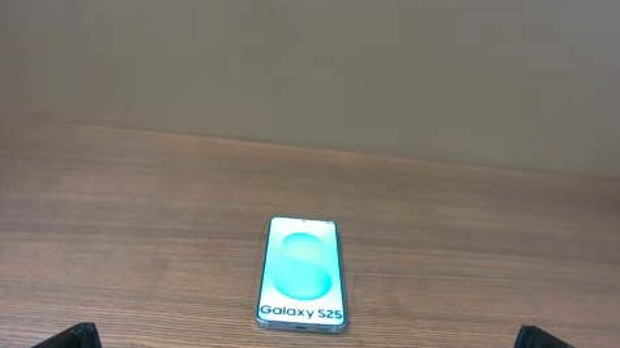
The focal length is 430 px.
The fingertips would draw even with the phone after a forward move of 0.206 meters.
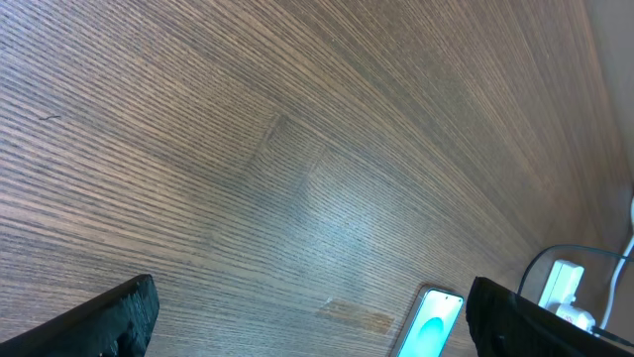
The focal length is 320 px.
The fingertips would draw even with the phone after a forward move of 0.132 meters.
